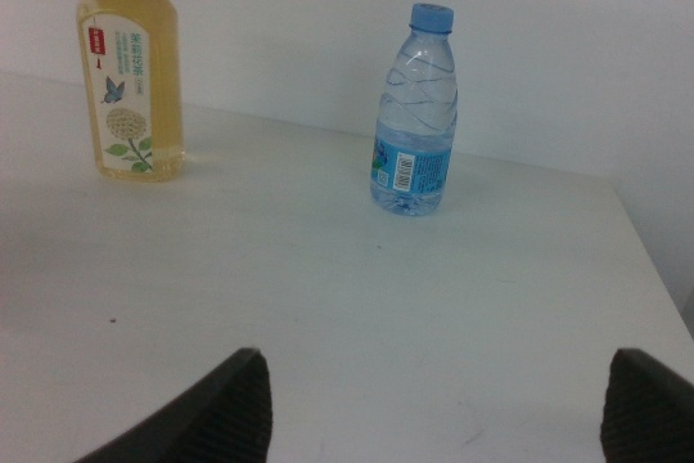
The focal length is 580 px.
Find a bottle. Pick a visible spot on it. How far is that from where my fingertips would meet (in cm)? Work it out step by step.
Where the fingertips would meet: at (443, 386), depth: about 11.9 cm
Bottle: at (418, 102), depth: about 44.6 cm
Ahead = object depth - fingertip depth = 44.6 - 11.9 = 32.7 cm
Right of the fingertips: about -0.1 cm
Down from the fingertips: about -13.0 cm
Straight-line distance = sqrt(ahead^2 + right^2 + down^2) = sqrt(32.7^2 + (-0.1)^2 + (-13.0)^2) = 35.2 cm
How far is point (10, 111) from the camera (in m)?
0.533
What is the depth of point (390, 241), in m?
0.462
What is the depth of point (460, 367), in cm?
34.7
